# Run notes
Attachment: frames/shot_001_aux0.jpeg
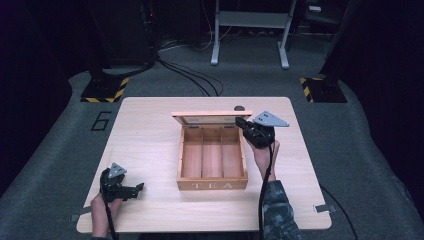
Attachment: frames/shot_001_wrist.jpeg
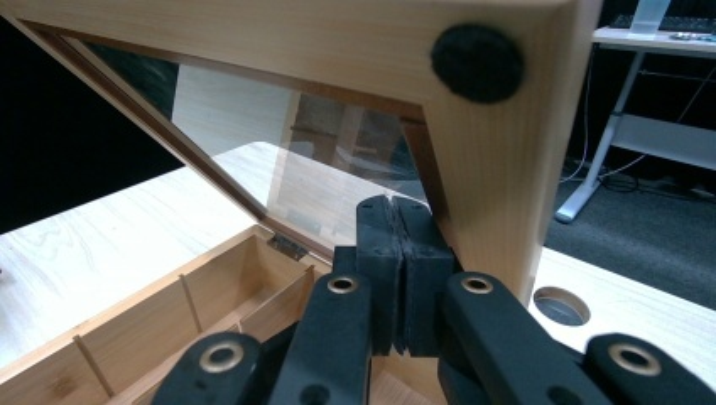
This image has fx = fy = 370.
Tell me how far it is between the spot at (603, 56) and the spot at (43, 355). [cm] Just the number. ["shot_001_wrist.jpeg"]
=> 199.7
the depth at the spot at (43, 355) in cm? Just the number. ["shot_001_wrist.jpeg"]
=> 21.5
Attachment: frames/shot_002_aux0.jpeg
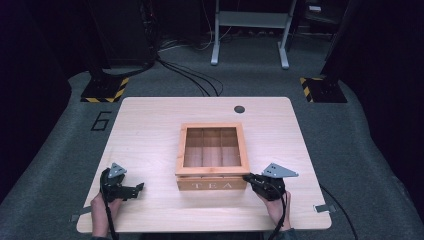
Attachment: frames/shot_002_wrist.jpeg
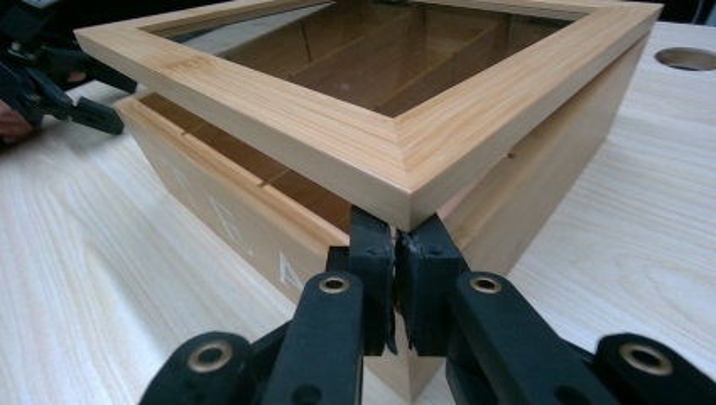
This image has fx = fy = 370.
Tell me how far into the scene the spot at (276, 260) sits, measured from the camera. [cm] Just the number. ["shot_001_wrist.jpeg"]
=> 31.0
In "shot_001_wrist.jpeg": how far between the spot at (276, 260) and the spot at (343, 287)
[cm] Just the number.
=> 24.7
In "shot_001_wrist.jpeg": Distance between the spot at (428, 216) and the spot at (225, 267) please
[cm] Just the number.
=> 24.4
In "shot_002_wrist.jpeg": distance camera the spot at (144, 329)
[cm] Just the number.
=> 19.4
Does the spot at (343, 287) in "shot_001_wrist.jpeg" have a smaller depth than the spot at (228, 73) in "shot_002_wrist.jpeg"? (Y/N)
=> Y
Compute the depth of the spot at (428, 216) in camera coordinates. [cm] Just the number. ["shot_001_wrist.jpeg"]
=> 9.8
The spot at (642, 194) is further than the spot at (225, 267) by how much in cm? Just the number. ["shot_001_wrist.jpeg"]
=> 138.5
